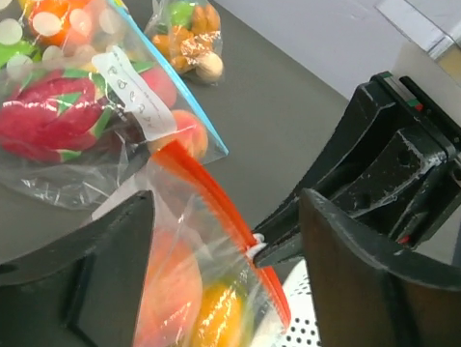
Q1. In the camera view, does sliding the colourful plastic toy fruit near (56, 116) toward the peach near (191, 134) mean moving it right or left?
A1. Right

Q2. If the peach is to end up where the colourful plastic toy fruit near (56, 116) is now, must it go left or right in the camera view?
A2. Left

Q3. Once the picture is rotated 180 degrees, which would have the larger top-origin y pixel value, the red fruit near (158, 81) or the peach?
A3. The red fruit

